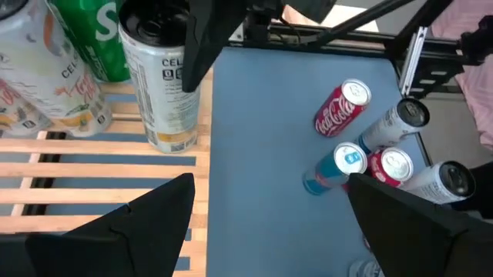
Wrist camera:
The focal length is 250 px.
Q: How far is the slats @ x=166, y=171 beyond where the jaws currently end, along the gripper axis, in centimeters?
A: 15.5 cm from the fingertips.
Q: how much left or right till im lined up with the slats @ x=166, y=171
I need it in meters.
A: Probably 0.104 m to the left.
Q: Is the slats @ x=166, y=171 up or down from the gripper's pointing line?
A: Move the gripper down.
